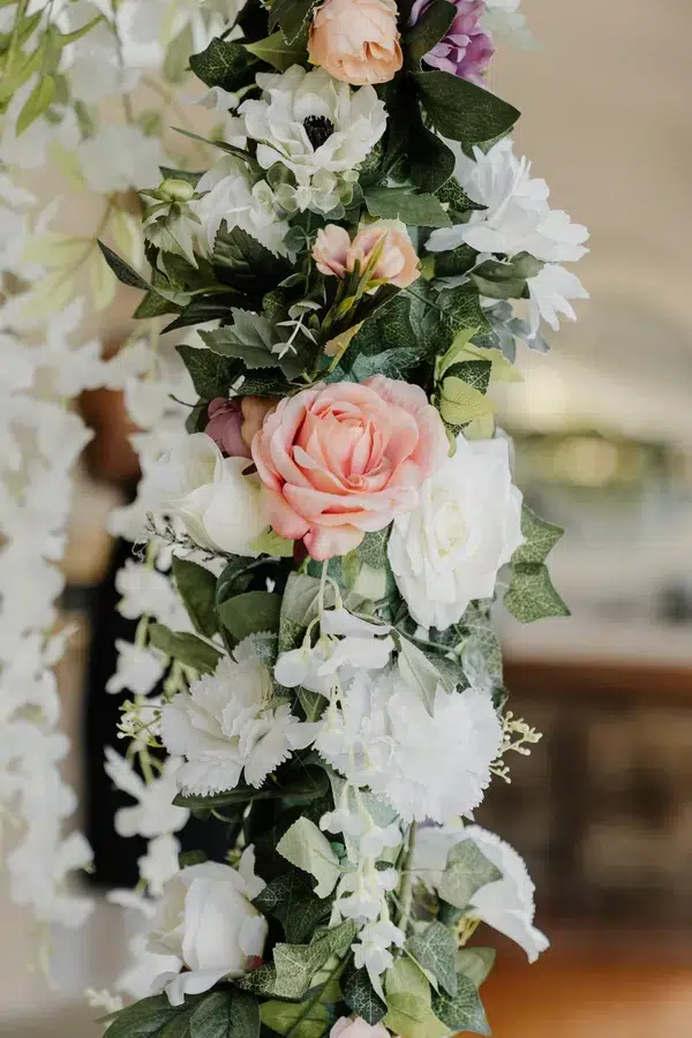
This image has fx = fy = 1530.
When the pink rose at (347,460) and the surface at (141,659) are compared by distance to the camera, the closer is the pink rose at (347,460).
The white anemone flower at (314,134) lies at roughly 29.5 inches from the camera.
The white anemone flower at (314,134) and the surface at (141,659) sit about 18.4 inches from each other.
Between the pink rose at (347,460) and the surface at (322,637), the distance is 3.3 inches.
